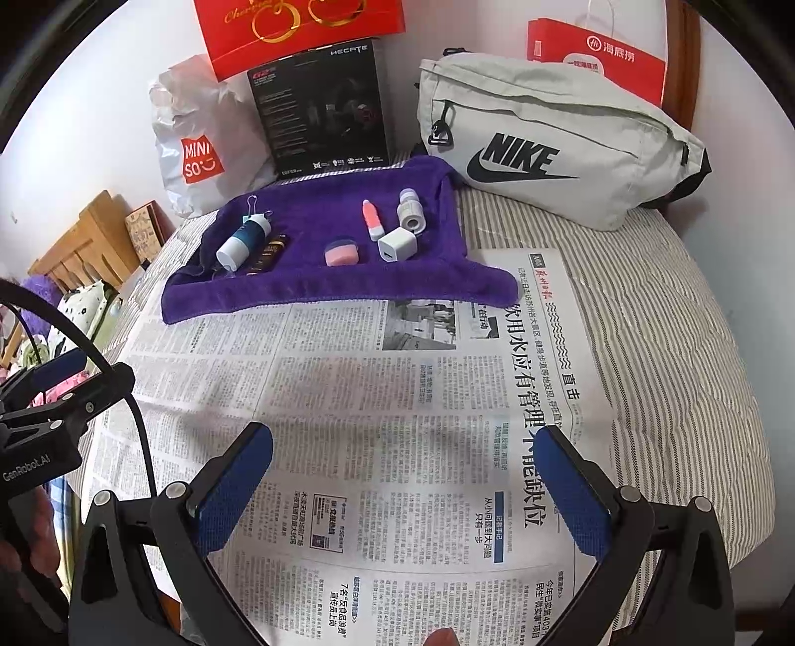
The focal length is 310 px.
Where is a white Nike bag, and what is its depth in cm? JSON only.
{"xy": [553, 137], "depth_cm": 26.9}
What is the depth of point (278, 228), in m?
0.37
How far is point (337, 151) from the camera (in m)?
0.44
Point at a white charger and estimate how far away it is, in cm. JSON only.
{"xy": [398, 245], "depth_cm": 28.4}
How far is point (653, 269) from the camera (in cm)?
28.0
